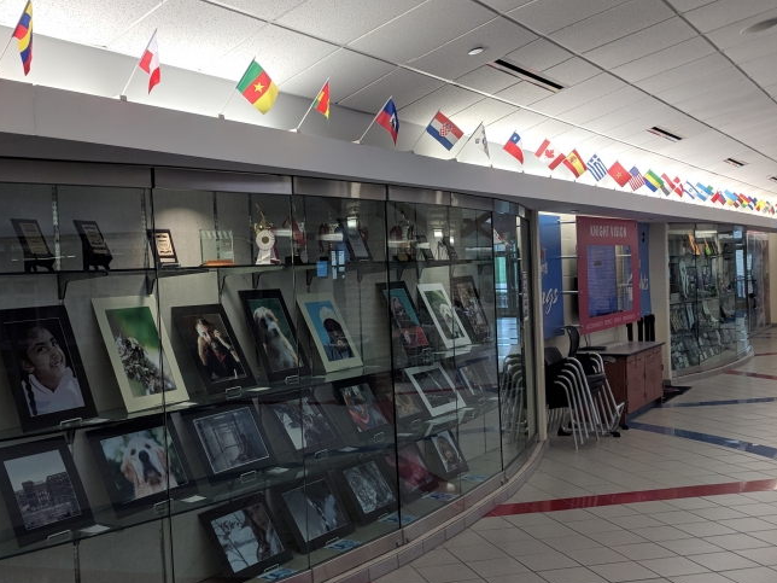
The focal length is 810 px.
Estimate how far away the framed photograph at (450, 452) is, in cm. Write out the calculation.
Edge pixels: (438, 432), (456, 477)
Physical size ≈ 35.0 cm
Apparent size = sqrt((456 - 438)^2 + (477 - 432)^2) = 48 px
Depth = focal length * physical size / apparent size = 810 * 35.0 / 48 = 590.6 cm
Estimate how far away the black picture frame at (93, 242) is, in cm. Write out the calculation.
Edge pixels: (88, 220), (99, 270)
Physical size ≈ 22.9 cm
Apparent size = sqrt((99 - 88)^2 + (270 - 220)^2) = 51 px
Depth = focal length * physical size / apparent size = 810 * 22.9 / 51 = 363.7 cm
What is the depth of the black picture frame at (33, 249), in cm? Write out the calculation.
Edge pixels: (19, 218), (34, 272)
Physical size ≈ 23.8 cm
Apparent size = sqrt((34 - 19)^2 + (272 - 218)^2) = 56 px
Depth = focal length * physical size / apparent size = 810 * 23.8 / 56 = 344.2 cm
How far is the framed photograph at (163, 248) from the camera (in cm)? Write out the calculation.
Edge pixels: (158, 228), (167, 267)
Physical size ≈ 18.9 cm
Apparent size = sqrt((167 - 158)^2 + (267 - 228)^2) = 40 px
Depth = focal length * physical size / apparent size = 810 * 18.9 / 40 = 382.7 cm
